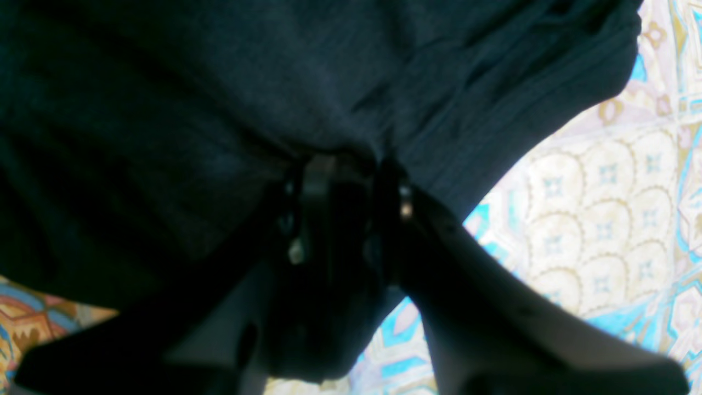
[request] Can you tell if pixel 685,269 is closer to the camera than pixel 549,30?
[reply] nope
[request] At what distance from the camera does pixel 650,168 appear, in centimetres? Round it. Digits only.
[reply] 14
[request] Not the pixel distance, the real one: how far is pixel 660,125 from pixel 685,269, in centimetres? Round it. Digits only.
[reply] 8
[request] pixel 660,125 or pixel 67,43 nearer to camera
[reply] pixel 67,43
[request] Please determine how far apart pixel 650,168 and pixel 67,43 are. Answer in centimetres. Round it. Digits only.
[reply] 24
